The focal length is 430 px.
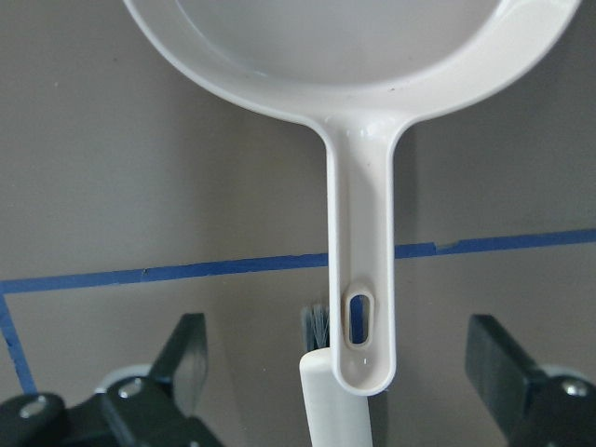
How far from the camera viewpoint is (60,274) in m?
0.269

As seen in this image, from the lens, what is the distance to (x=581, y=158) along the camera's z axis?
269mm

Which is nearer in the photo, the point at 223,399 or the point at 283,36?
the point at 283,36

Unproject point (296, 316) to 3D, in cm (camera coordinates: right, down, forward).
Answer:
(-0.4, 6.2, 28.6)

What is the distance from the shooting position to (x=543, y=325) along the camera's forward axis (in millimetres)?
299

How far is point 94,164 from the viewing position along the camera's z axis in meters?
0.252

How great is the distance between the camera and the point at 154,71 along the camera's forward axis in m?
0.240

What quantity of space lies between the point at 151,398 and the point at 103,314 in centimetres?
21.0

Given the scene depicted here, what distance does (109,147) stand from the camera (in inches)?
9.84

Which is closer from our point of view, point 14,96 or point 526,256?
point 14,96

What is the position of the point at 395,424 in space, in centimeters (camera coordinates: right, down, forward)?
(6.8, 14.8, 31.5)

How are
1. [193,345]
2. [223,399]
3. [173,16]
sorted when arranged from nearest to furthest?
[193,345] → [173,16] → [223,399]

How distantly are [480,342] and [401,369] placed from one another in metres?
0.192

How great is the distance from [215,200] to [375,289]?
11.3 cm

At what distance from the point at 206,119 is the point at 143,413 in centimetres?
19.0

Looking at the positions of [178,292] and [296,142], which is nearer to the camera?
[296,142]

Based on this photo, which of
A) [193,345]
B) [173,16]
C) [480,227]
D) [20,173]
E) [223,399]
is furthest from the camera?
[223,399]

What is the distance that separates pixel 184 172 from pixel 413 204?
142 mm

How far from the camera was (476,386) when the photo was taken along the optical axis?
12.7 centimetres

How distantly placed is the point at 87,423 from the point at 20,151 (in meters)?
0.209

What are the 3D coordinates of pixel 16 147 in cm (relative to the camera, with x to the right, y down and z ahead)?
(-16.3, -4.3, 24.5)

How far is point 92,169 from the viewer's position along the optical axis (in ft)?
0.829

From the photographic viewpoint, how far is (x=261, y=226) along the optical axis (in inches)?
10.56
